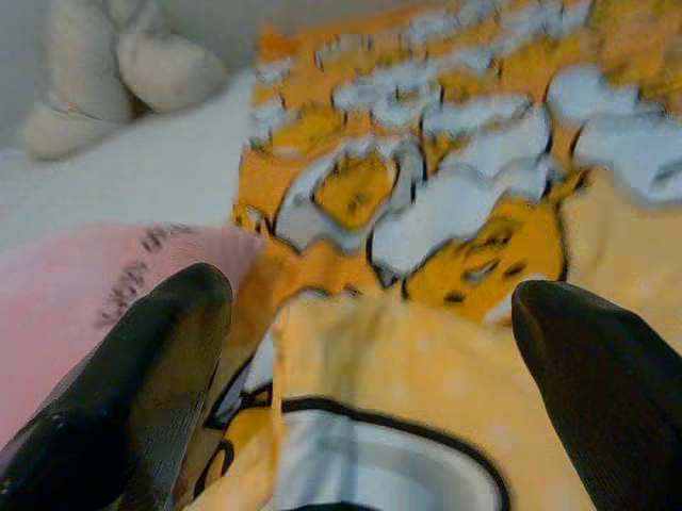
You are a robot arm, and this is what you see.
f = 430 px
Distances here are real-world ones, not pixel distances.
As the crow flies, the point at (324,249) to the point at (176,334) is 0.312 metres.
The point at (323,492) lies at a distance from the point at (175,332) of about 0.140 metres.
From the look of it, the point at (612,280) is 0.267 metres from the camera.
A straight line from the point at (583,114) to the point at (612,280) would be 0.236 metres long.
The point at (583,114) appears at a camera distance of 0.430 metres.
